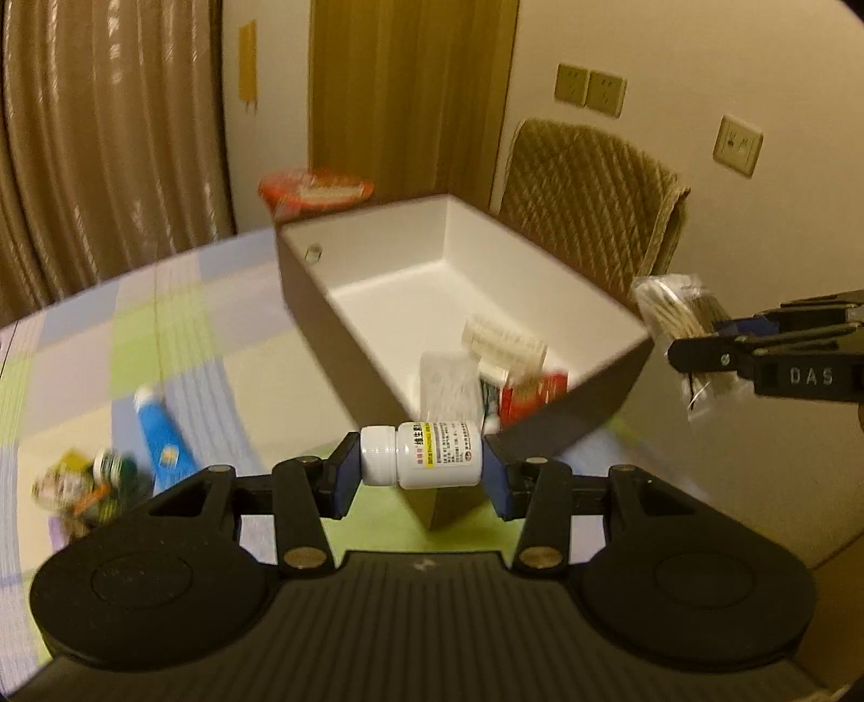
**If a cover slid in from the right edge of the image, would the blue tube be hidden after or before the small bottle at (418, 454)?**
after

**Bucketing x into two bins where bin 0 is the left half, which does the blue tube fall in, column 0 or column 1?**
column 0

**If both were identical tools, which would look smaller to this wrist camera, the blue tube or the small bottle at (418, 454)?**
the blue tube

